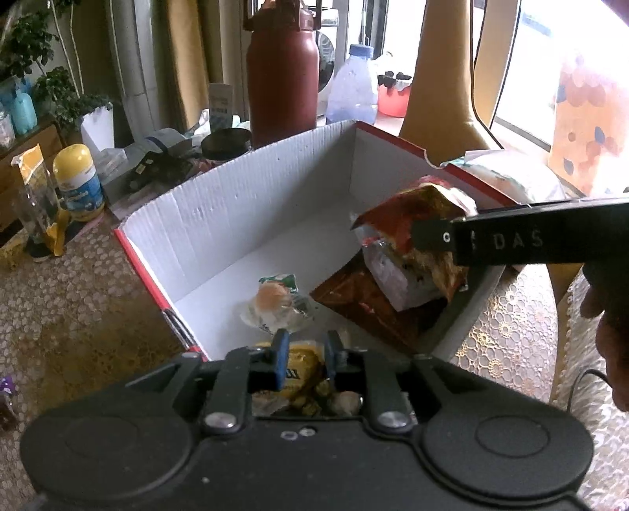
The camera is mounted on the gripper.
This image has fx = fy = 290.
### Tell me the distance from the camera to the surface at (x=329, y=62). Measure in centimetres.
159.2 centimeters

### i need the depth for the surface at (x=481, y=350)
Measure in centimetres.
23.6 centimeters

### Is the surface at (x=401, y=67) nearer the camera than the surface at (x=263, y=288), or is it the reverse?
the surface at (x=263, y=288)

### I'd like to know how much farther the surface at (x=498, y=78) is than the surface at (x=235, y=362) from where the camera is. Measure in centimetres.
48.6 centimeters

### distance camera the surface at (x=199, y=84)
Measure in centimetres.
116.9 centimeters

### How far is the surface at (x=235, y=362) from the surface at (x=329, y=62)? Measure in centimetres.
205.1 centimeters

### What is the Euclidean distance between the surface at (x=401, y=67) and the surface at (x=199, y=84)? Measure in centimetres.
179.0 centimeters

